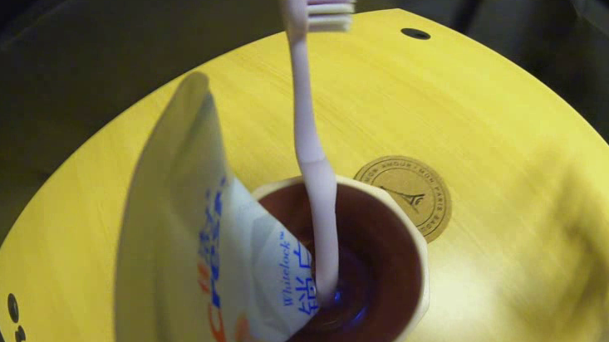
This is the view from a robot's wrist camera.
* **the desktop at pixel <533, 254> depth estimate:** 7.0 in
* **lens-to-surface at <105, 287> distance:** 7.0 in
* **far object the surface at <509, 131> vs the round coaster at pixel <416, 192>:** The surface at <509, 131>
